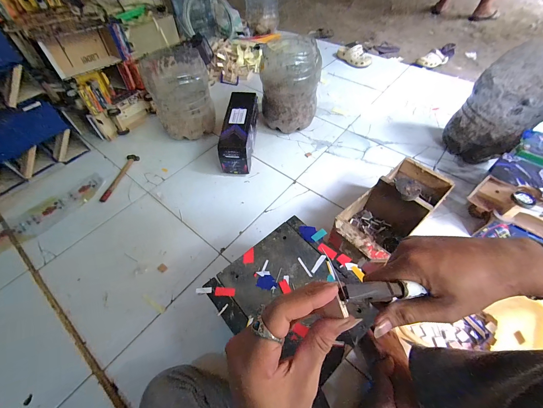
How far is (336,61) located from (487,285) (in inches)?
59.44

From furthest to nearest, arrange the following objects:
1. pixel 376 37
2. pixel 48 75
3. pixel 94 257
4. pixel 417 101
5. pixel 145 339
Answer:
pixel 376 37 → pixel 417 101 → pixel 48 75 → pixel 94 257 → pixel 145 339

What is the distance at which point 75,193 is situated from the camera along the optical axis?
0.881 metres

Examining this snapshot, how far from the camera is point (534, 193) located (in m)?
0.636

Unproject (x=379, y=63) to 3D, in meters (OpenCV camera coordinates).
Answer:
(0.625, -0.817, 1.415)

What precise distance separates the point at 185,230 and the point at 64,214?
1.407ft

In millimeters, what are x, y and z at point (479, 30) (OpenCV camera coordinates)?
(1484, -1242, 1742)

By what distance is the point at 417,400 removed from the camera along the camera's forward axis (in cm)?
46.1

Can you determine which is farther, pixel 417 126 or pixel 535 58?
pixel 417 126

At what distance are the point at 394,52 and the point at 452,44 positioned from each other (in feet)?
1.205

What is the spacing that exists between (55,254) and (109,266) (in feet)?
0.624

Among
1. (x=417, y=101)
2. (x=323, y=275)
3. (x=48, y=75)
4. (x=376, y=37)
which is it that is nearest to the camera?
(x=323, y=275)

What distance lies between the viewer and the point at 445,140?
3.339 ft

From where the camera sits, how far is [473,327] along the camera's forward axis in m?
0.619

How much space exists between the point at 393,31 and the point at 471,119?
1.530 meters

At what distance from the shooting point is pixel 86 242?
79.2 centimetres

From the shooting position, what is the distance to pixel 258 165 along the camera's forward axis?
3.236ft

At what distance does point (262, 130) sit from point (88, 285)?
852mm

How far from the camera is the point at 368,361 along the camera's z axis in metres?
0.574

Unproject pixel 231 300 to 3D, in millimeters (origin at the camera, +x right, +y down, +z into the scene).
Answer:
(-81, 193, 489)

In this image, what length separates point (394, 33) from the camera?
1909 mm

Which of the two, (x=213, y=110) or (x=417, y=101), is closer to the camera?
(x=213, y=110)

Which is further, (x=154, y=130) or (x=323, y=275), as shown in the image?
(x=154, y=130)
